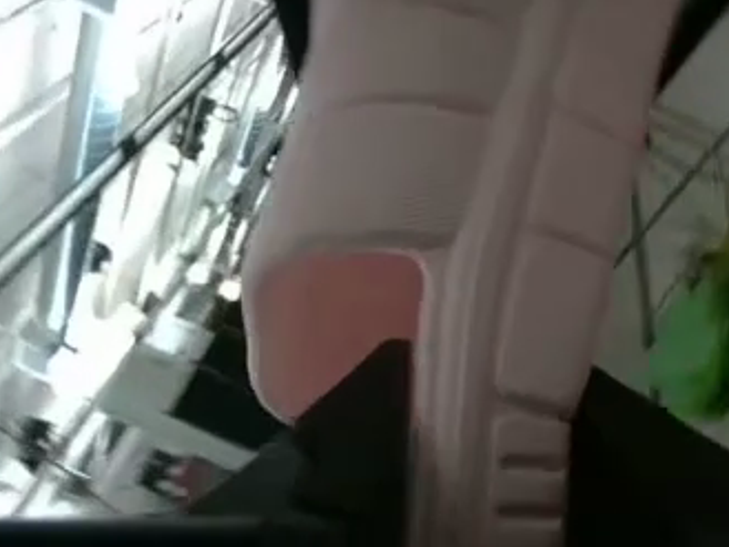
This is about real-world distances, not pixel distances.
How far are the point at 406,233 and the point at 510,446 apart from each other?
3.5cm

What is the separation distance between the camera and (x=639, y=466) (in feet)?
0.224

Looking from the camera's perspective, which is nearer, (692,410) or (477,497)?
(477,497)

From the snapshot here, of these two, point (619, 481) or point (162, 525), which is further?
point (619, 481)

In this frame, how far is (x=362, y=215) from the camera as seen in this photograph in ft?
0.348

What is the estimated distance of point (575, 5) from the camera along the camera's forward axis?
9.2 cm

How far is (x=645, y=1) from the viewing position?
91 millimetres

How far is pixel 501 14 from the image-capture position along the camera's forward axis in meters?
0.108

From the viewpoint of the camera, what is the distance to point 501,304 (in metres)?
0.085

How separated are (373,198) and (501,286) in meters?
0.028

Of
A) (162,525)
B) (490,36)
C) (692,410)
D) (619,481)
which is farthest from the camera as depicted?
(692,410)

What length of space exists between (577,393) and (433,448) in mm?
18

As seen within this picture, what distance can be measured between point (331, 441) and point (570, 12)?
63mm

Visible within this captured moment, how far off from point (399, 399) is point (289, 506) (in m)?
0.027

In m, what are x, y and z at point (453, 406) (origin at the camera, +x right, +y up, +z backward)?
(0.010, -0.015, -0.082)

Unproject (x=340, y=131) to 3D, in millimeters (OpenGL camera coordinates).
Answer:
(-4, 22, -113)

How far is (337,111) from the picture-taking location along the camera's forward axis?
0.372ft

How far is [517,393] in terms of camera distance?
0.271 ft

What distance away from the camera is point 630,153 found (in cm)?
8.9

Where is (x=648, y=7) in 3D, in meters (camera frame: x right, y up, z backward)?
(0.038, 0.035, -0.091)

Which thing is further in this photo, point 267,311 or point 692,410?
point 692,410

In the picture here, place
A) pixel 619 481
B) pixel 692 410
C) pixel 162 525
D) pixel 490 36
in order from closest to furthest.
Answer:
pixel 162 525 → pixel 619 481 → pixel 490 36 → pixel 692 410
